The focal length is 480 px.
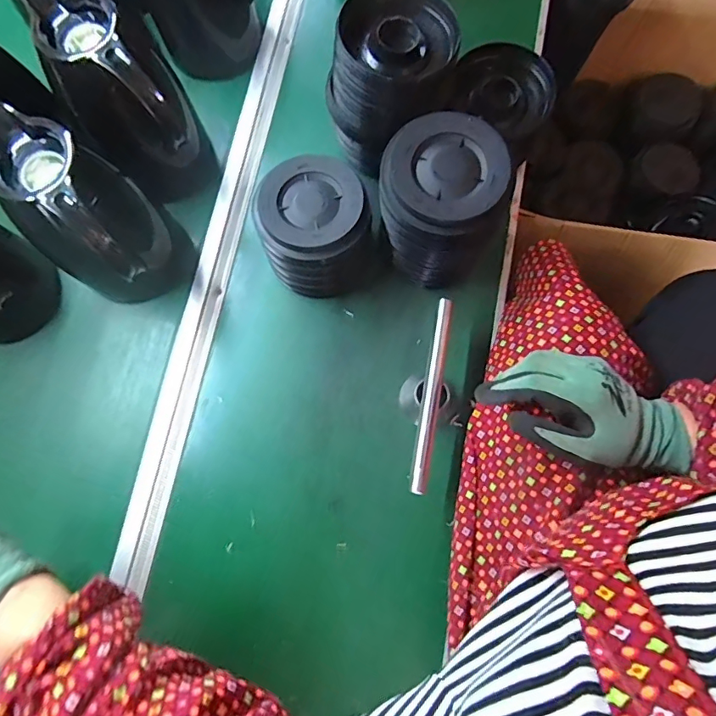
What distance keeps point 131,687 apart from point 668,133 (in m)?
1.113

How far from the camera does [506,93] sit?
1.825 feet

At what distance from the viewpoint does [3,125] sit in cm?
41.5

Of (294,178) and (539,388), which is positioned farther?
(294,178)

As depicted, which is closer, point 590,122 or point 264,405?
point 264,405

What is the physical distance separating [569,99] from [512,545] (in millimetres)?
792

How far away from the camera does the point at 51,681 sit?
311 millimetres

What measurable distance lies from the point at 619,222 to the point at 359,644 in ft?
2.717

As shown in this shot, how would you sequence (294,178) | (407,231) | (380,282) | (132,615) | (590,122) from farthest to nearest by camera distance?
(590,122)
(380,282)
(294,178)
(407,231)
(132,615)

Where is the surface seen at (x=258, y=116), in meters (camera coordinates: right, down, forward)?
(-0.134, -0.325, 0.648)

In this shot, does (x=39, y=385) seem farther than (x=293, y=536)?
Yes

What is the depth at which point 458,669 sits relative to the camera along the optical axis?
25.7 centimetres

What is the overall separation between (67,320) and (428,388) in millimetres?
455

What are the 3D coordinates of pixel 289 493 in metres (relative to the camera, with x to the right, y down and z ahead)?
(-0.076, 0.151, 0.539)

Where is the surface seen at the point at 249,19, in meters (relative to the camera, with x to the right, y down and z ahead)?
(-0.139, -0.436, 0.621)

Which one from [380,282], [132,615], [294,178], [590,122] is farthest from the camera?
[590,122]

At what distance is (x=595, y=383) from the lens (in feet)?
1.281

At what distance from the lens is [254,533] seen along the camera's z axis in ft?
1.739

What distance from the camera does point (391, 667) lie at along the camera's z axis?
0.502 meters

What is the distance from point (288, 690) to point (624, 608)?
0.390 m

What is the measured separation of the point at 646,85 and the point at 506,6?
39.7 centimetres

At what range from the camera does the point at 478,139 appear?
446 mm

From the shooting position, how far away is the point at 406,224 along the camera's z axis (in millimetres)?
448
